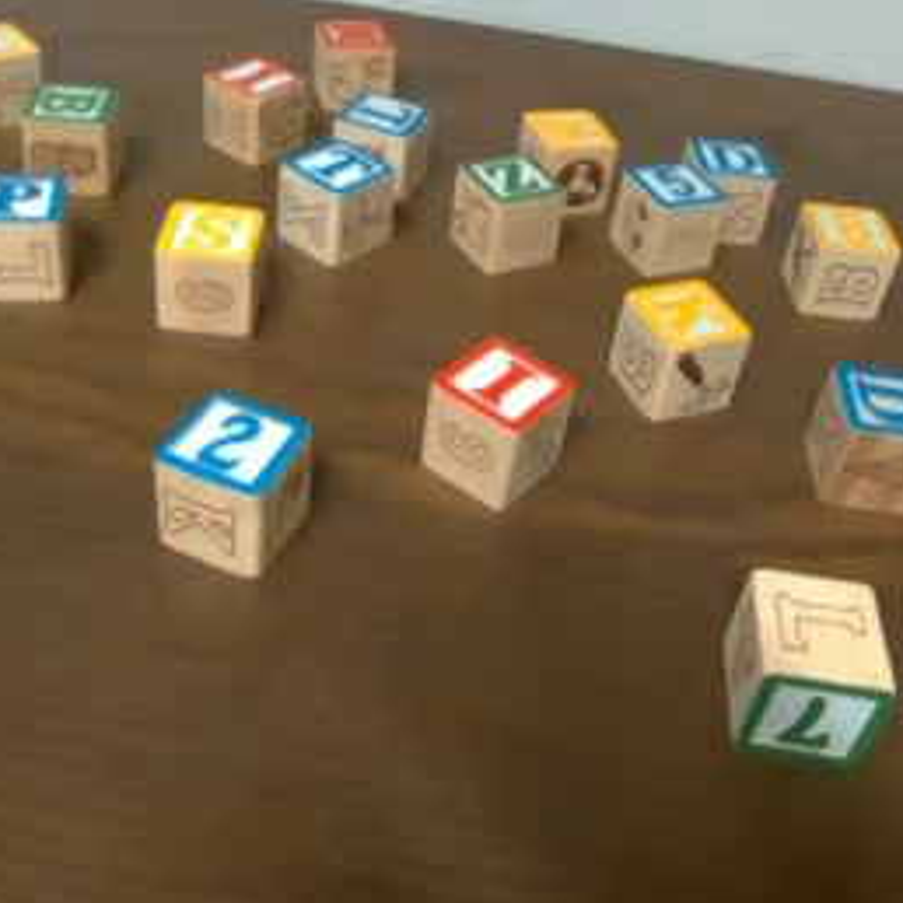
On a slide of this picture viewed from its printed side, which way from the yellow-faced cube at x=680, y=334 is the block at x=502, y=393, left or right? left
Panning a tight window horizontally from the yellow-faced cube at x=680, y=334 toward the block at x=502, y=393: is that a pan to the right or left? left
